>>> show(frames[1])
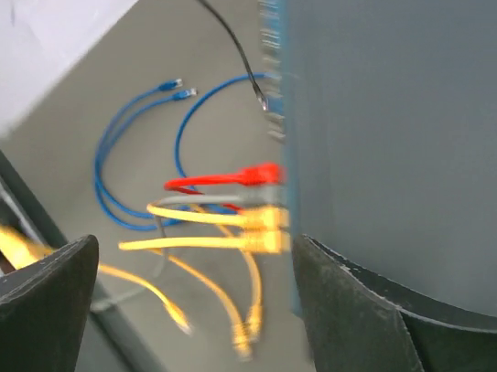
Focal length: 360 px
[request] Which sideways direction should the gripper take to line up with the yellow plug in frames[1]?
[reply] left
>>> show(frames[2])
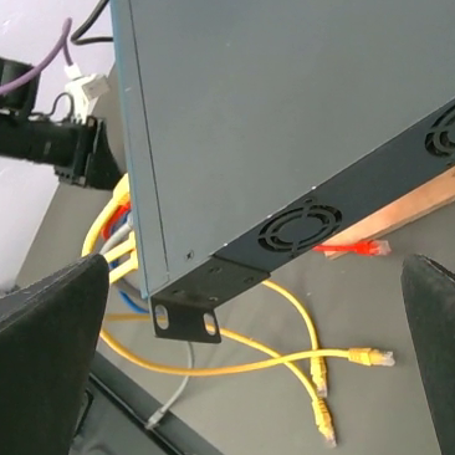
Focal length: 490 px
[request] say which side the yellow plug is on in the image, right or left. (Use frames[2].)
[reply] right
